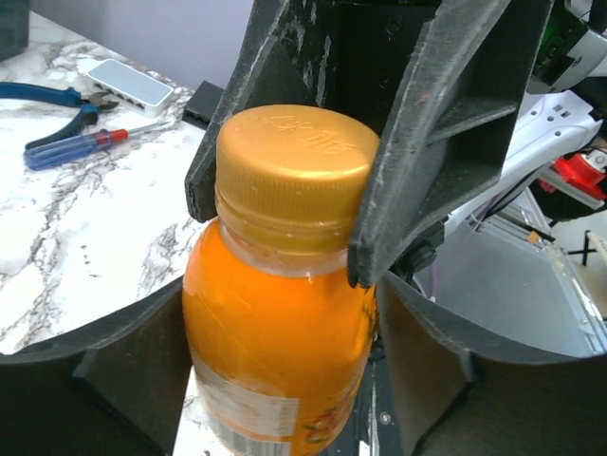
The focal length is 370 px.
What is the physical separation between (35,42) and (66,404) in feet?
2.186

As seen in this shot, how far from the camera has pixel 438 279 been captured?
1.942 feet

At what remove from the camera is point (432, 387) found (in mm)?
85

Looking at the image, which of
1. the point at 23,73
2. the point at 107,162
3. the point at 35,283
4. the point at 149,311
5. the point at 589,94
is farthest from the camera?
the point at 23,73

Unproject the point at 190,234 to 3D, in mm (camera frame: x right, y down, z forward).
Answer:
(-137, 2, 438)

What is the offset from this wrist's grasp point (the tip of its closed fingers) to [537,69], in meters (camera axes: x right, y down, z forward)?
(0.138, -0.111, 0.060)

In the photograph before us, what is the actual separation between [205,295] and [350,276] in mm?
38

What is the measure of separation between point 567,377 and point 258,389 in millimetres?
70

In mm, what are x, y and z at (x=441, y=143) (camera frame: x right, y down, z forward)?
(38, -25, 104)

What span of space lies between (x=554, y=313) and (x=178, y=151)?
710 millimetres

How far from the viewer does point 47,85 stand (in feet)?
1.615

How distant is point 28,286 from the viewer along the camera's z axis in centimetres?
32.5

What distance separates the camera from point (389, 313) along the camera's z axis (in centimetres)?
12.7

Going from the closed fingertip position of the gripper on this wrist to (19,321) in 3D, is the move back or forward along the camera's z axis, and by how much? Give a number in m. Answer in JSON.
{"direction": "forward", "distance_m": 0.155}

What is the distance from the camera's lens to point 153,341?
0.100 meters

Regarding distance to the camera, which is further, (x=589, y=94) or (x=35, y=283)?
(x=589, y=94)

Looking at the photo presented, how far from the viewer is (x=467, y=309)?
574 mm

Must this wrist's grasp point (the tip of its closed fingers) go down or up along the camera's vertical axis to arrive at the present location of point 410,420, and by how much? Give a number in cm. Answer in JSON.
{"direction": "down", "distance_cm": 3.3}

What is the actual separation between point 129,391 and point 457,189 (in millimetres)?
104

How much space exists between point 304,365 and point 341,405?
0.096 ft

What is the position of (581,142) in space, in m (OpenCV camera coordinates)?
(0.293, -0.096, 0.391)

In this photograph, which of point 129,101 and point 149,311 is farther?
point 129,101

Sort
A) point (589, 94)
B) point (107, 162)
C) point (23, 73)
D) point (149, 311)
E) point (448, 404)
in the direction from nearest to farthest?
point (448, 404), point (149, 311), point (589, 94), point (107, 162), point (23, 73)

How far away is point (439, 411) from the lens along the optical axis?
79 millimetres

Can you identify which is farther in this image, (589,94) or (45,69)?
(45,69)

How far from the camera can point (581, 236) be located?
95.00 inches

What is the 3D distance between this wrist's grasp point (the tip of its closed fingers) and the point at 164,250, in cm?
30.1
